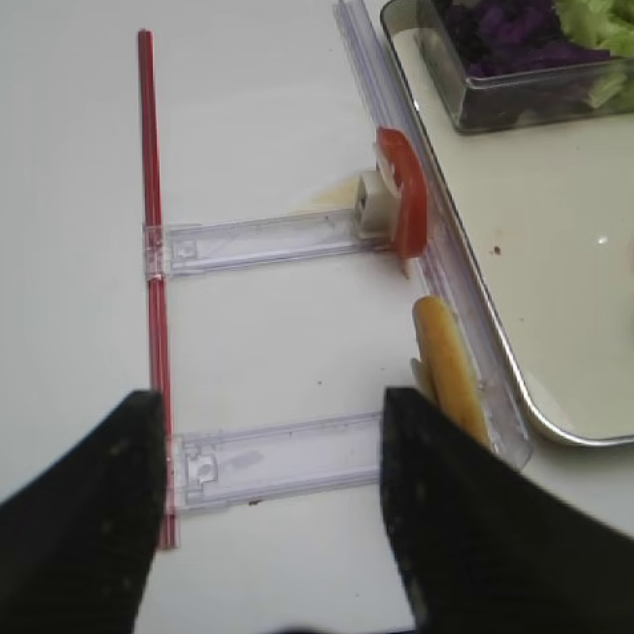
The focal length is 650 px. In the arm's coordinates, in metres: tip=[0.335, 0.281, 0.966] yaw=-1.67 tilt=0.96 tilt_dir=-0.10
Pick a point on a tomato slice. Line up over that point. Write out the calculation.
Tomato slice: pixel (411, 231)
Going straight down, the gripper lands at: (274, 605)
Gap right in the image: about 0.079 m
Gap up in the image: about 0.181 m
Image right, in the arm's axes = (cos(yaw), sin(yaw)) = (cos(-1.67), sin(-1.67)) = (-0.099, -0.995)
Image up, in the arm's axes = (-sin(yaw), cos(yaw)) = (0.995, -0.099)
Move = gap right * image right + gap up * image up = 0.079 * (-0.099, -0.995) + 0.181 * (0.995, -0.099) = (0.172, -0.097) m
Goal = tip + move = (0.335, 0.281) + (0.172, -0.097) = (0.507, 0.184) m
Distance to move = sqrt(0.172^2 + (-0.097)^2) = 0.197 m
Lined up already (within 0.02 m)? 0.197 >= 0.02, so no
